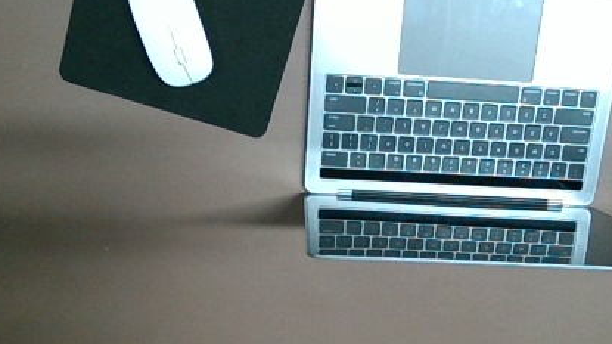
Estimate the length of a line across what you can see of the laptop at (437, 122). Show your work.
Real size ≈ 30.2 cm
Endpoints: (309, 114), (605, 134)
Size in pixels = sqrt((605 - 309)^2 + (134 - 114)^2) = 297 px
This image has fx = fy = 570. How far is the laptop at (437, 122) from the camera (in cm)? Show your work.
Distance from the camera = focal length * real size / size in pixels = 570 * 30.2 / 297 = 58.0 cm
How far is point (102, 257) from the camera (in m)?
0.595
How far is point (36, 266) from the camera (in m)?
0.595
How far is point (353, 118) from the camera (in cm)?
56.4
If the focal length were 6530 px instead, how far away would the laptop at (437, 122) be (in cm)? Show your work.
Distance from the camera = focal length * real size / size in pixels = 6530 * 30.2 / 297 = 664.0 cm
